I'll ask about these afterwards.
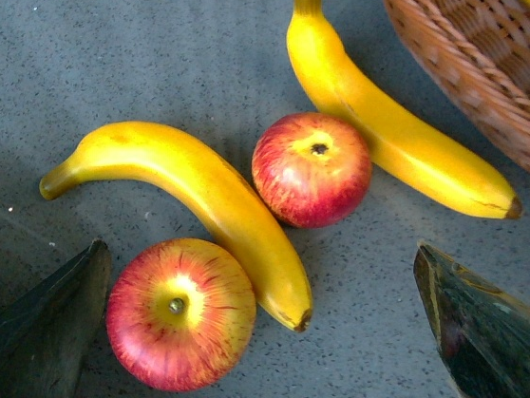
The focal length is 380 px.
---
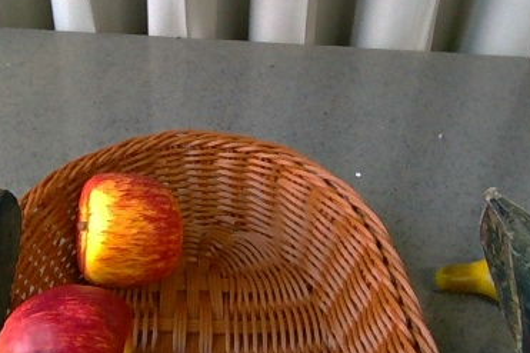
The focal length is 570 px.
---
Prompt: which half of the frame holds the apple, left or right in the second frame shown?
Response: left

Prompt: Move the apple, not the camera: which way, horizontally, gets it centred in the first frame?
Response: right

